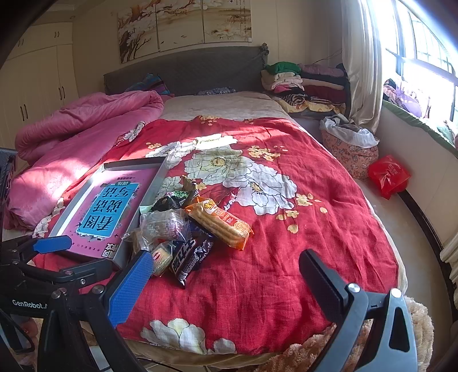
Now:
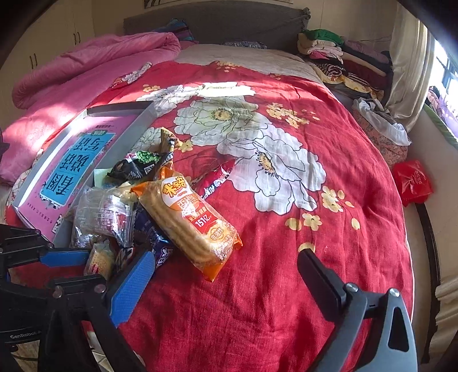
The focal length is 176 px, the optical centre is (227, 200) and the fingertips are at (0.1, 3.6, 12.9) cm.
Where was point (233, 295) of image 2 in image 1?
[256, 258]
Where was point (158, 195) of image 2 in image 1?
[202, 209]
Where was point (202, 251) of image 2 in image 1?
[233, 236]
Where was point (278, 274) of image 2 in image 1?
[279, 242]
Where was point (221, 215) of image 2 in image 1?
[238, 218]
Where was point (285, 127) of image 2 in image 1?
[264, 162]
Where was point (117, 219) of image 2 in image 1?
[178, 226]
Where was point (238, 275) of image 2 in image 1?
[256, 248]
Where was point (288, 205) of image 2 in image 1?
[276, 208]
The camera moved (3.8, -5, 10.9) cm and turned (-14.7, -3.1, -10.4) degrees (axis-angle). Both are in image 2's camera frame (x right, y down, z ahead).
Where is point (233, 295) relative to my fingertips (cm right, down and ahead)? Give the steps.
Same point in image 1: (256, 258)
Lens distortion: significant, but it mostly cancels in the depth
Without the rotation = (256, 258) rotated by (14.7, 3.1, 10.4) degrees = (258, 216)
Parallax in y = 216 - 295 = -79 px
Pixels from centre = 216 - 200 = 16 px
Depth = (focal length * move down - pixels from centre * move ahead) / parallax = (176 * (-5) - 16 * 10.9) / (-79) = (-880 - 174.4) / (-79) = -1054.4 / (-79) = 13.3 cm
Right of the camera ≈ 0.6 cm
Down from the camera ≈ 8.0 cm
Offset = (right, down, depth) - fingertips = (0.6, 8.0, 13.3) - (0.1, 3.6, 12.9) = (0.5, 4.4, 0.4) cm
Between the fingers? no
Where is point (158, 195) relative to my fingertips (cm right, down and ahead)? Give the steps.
Same point in image 1: (202, 209)
Lens distortion: too large to triangulate
Estimated depth ≈ 13.4 cm
Right of the camera ≈ -5.5 cm
Down from the camera ≈ -0.4 cm
Offset = (right, down, depth) - fingertips = (-5.5, -0.4, 13.4) - (0.1, 3.6, 12.9) = (-5.6, -4.0, 0.5) cm
Between the fingers? no
